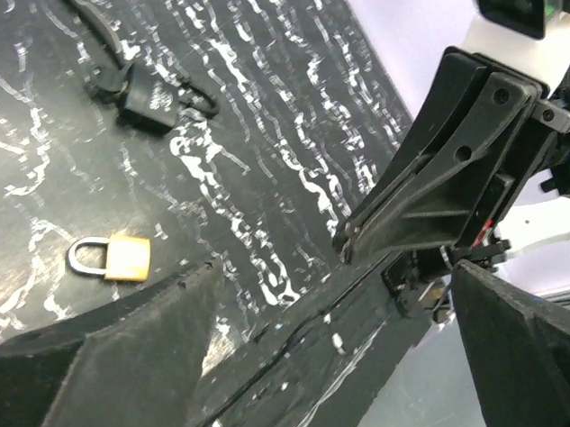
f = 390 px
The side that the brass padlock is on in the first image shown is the left.
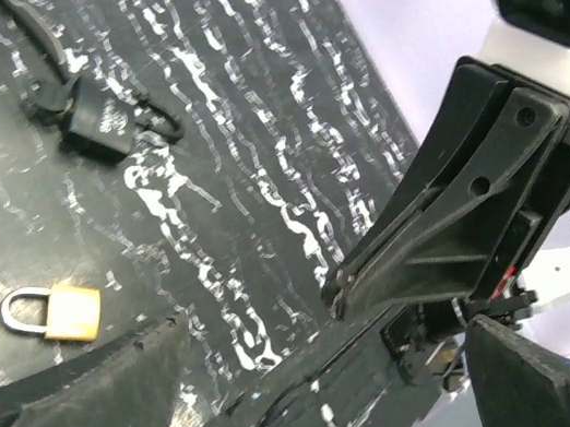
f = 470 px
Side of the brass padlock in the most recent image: left.
